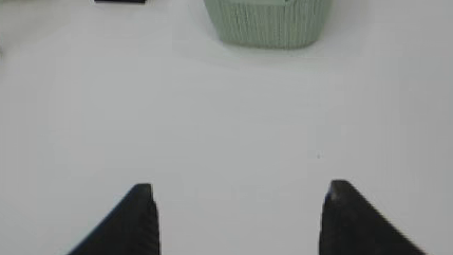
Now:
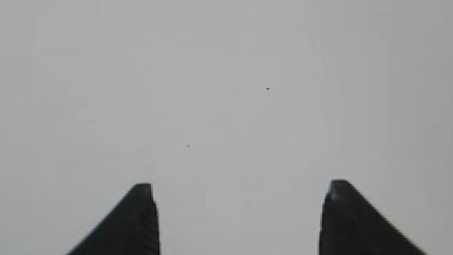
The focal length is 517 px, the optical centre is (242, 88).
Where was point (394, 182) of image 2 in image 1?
[431, 245]
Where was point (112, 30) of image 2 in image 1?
[189, 109]
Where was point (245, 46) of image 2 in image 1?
[300, 123]
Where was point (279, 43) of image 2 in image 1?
[329, 121]
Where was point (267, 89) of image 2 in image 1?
[319, 160]
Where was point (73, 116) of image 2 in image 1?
[158, 181]
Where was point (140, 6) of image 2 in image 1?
[212, 89]
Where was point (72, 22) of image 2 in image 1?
[157, 103]
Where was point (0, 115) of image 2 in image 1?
[100, 179]
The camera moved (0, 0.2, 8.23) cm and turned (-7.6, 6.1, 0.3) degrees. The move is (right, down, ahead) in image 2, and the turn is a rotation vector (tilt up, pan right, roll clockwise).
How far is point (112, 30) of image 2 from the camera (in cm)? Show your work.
Match in image 1: (189, 109)
Lens distortion: small
Corrected for the turn = (189, 109) rotated by (7.6, -6.1, -0.3) degrees = (132, 40)
Parallax in x = 132 - 112 = 20 px
Pixels from centre = 132 - 242 = -110 px
Depth = (focal length * move right - pixels from centre * move ahead) / parallax = (517 * 0 - (-110) * 8.23) / 20 = (0 - (-905.3)) / 20 = 905.3 / 20 = 45.3 cm
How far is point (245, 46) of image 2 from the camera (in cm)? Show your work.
Match in image 1: (300, 123)
Lens distortion: small
Corrected for the turn = (300, 123) rotated by (7.6, -6.1, -0.3) degrees = (245, 54)
Parallax in y = 54 - 46 = 8 px, too small to triangulate
Depth by eye ≈ 44.5 cm
